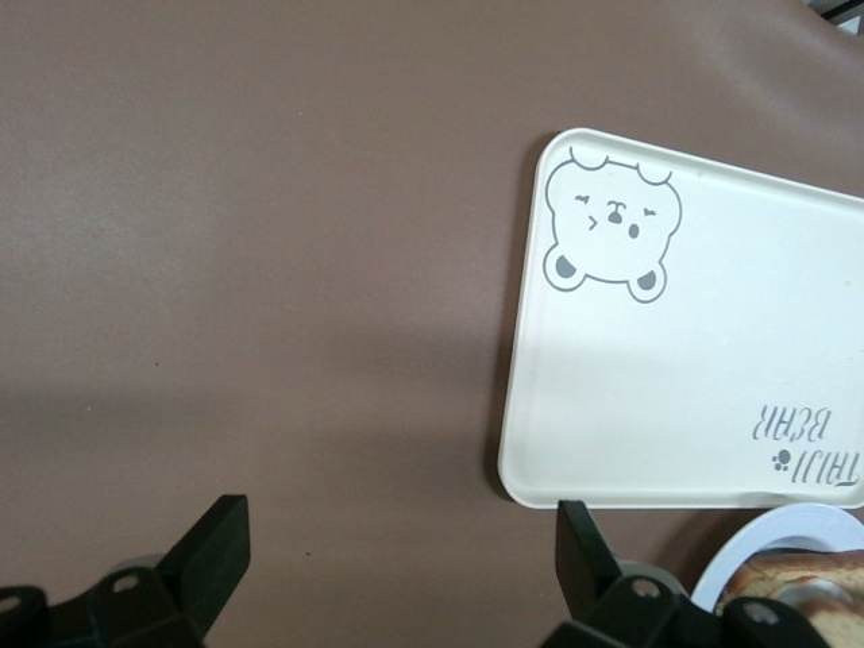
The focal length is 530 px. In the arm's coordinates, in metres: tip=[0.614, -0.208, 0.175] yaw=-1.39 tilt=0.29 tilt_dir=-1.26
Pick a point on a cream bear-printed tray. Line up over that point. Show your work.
Cream bear-printed tray: at (702, 351)
Where the gripper would land: (340, 415)
Error right in the picture ~ 0.282 m
Error up in the picture ~ 0.028 m
Picture right, in the arm's axes = (cos(yaw), sin(yaw)) = (cos(-1.39), sin(-1.39)) = (0.180, -0.984)
Picture up, in the arm's axes = (-sin(yaw), cos(yaw)) = (0.984, 0.180)
Move = error right * picture right + error up * picture up = 0.282 * (0.180, -0.984) + 0.028 * (0.984, 0.180) = (0.078, -0.272) m
Goal = tip + move = (0.614, -0.208) + (0.078, -0.272) = (0.692, -0.480) m
Distance to move = sqrt(0.078**2 + (-0.272)**2) = 0.283 m
Lined up before the move (within 0.02 m)? 0.283 >= 0.02, so no
